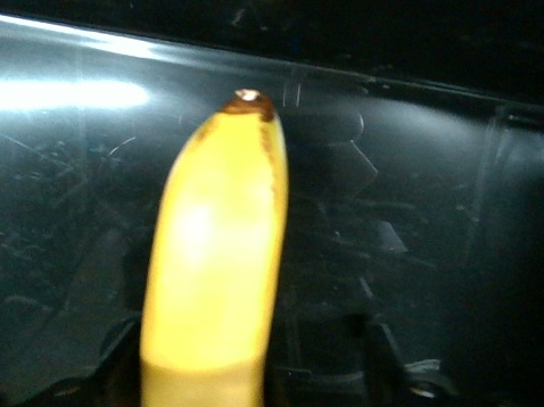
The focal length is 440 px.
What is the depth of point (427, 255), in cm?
15.1
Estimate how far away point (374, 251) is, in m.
0.151
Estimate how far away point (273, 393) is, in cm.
12.6
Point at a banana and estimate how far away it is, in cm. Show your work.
Position in the image: (220, 227)
Edges: (149, 269), (277, 276)
Size in pixels = √((277 − 149)² + (276 − 269)²) = 128 px
Physical size ≈ 3.3 cm
Depth = focal length × physical size / size in pixels = 440 × 3.3 / 128 = 11.3 cm
